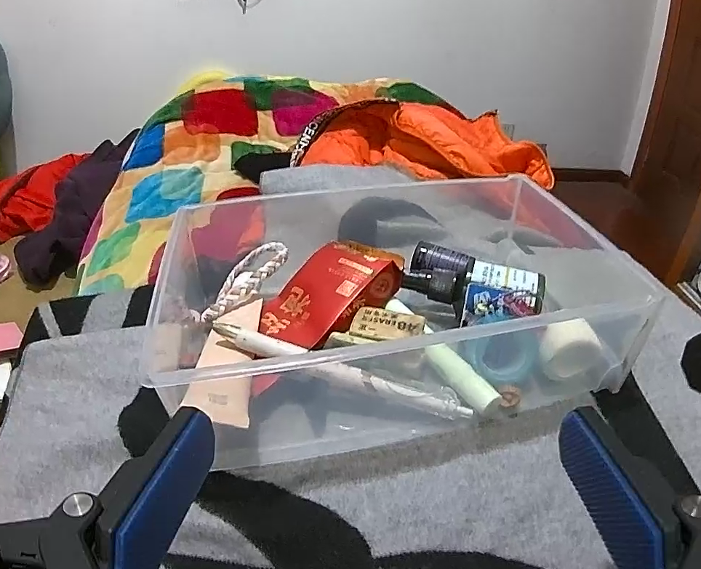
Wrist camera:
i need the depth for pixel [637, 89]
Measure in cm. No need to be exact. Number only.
192

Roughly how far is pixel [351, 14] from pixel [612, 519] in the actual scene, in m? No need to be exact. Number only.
1.82

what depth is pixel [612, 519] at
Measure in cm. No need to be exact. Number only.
7

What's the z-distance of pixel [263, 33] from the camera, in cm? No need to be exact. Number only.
150

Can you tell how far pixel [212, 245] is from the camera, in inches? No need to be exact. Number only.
12

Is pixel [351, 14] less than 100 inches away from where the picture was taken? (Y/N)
Y

